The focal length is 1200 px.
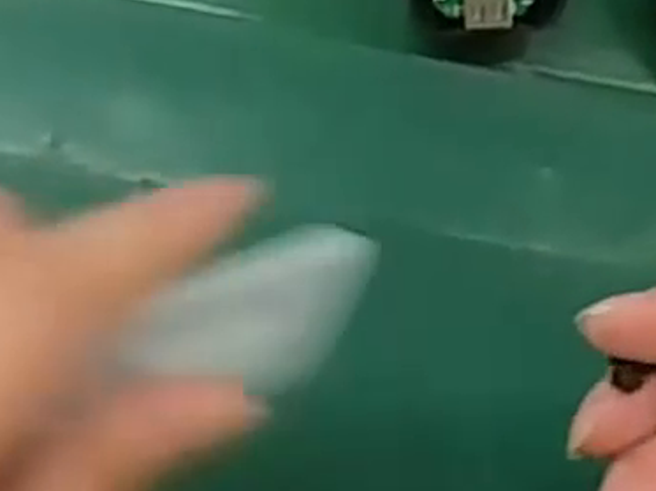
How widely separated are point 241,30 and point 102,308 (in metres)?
0.164

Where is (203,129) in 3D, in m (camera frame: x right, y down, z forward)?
(-0.033, -0.031, 0.322)

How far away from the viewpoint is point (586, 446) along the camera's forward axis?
21.1cm

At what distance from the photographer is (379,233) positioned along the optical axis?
0.320 meters

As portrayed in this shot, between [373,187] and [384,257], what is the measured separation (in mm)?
19

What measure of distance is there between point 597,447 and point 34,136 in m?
0.176

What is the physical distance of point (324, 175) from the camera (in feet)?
1.048

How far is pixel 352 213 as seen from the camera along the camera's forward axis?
1.048ft

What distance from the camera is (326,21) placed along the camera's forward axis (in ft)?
1.083

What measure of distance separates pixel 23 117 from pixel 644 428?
0.606ft

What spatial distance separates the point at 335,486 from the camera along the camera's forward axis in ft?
1.052

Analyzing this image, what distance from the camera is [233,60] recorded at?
328mm

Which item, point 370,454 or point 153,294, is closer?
point 153,294

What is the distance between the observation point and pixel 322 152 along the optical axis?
321 mm

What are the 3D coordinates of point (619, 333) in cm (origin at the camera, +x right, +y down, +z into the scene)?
(5.0, 1.5, 20.3)

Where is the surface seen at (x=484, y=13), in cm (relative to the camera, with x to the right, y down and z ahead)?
(4.2, -6.2, 32.1)

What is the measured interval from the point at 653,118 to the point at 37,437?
0.705 feet

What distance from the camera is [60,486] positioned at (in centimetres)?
18.3
